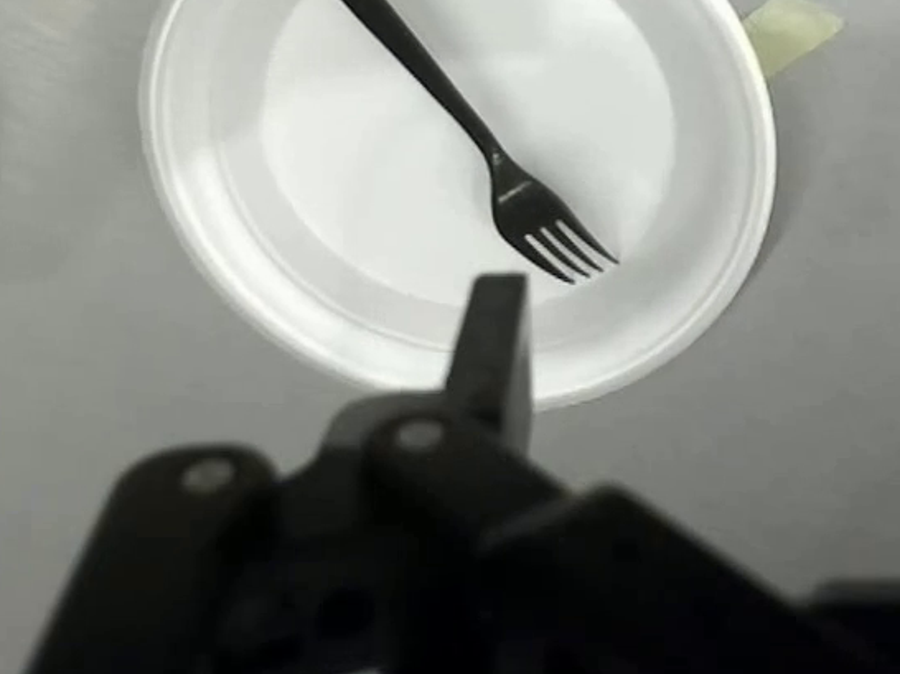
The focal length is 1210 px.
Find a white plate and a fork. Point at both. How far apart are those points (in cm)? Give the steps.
White plate: pixel (315, 168), depth: about 45.5 cm
Fork: pixel (534, 218), depth: about 44.7 cm
Difference in the image plane: about 8.5 cm
Depth difference = 45.5 - 44.7 = 0.8 cm
Total distance = sqrt(difference in the image plane^2 + depth difference^2) = sqrt(8.5^2 + 0.8^2) = 8.5 cm
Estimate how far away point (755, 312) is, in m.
0.478
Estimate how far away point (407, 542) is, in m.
0.109
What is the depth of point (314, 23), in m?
0.429
